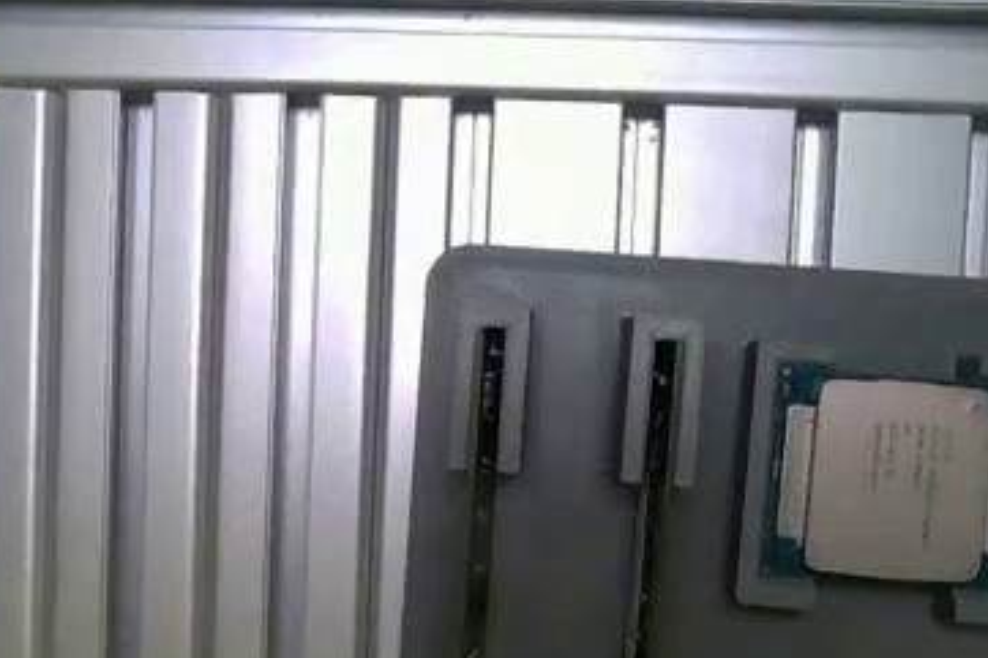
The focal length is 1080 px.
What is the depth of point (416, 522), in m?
0.247
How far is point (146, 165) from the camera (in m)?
0.259
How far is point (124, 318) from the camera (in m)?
0.261
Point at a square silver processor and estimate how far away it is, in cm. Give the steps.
Position in the image: (899, 503)
Edge pixels: (892, 580), (909, 384)
Apparent span = sqrt((909 - 892)^2 + (580 - 384)^2) = 197 px
Actual span ≈ 4.2 cm
Depth = focal length * actual span / apparent span = 1080 * 4.2 / 197 = 23.0 cm
